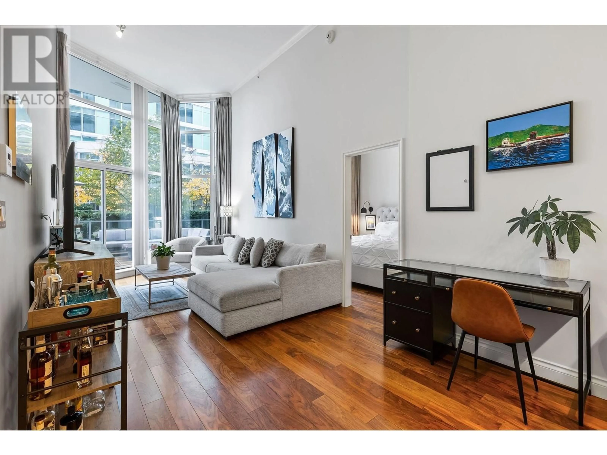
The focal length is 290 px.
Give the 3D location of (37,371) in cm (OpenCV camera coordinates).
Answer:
(-119, 65, 131)

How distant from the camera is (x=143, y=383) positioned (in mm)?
2125

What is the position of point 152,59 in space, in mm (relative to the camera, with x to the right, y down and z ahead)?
(-2675, -2987, 5184)

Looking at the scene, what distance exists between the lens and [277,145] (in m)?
5.07

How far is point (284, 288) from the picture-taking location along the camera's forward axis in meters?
3.30

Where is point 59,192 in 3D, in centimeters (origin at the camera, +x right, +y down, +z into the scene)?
(-330, -47, 394)

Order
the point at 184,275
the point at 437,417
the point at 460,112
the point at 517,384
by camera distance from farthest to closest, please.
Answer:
1. the point at 184,275
2. the point at 460,112
3. the point at 517,384
4. the point at 437,417

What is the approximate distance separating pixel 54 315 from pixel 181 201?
18.2 feet

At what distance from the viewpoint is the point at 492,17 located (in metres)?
1.58

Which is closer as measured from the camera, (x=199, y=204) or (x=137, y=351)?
(x=137, y=351)

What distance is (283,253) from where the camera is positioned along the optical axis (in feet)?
13.9

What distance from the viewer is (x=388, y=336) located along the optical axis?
2709 millimetres

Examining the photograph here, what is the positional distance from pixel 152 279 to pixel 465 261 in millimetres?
3626

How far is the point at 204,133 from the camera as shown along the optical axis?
6938 mm

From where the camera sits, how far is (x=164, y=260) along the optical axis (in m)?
4.17

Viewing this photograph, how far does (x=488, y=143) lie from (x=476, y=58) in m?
0.75

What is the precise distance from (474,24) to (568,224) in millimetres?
1776

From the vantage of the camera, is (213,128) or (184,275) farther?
(213,128)

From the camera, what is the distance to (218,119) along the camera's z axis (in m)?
6.77

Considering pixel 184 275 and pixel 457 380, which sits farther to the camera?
pixel 184 275

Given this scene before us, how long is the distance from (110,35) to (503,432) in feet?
21.2

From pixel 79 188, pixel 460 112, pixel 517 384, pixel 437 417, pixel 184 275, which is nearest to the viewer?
pixel 437 417

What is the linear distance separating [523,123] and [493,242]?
3.09 ft
